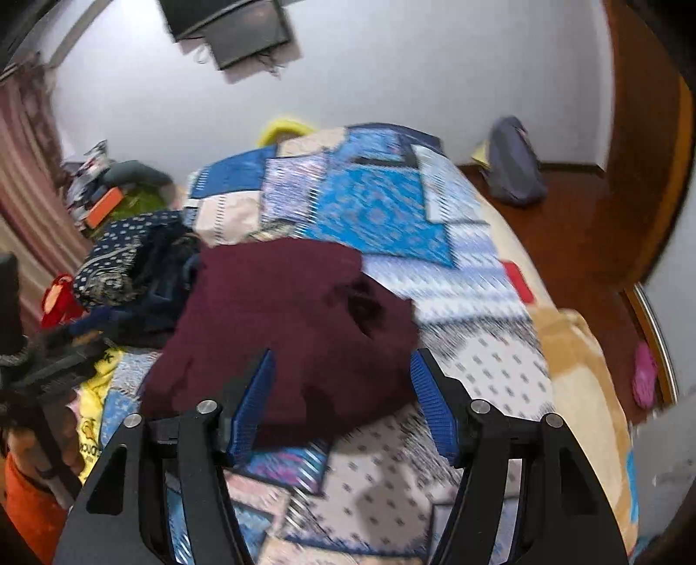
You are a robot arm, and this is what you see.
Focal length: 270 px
camera distance: pixel (251, 490) less than pixel (447, 396)? (yes/no) No
How far back from the lens is pixel (385, 118)? 116.8 cm
I'm trying to tell which is farther from the camera, pixel (294, 85) or pixel (142, 279). Pixel (294, 85)
I'm wondering how far pixel (251, 490) is from pixel (443, 418). 24.7 cm
i need the depth for pixel (513, 193) 104.5 cm
What depth does the camera see pixel (443, 418) at? 7.4 cm
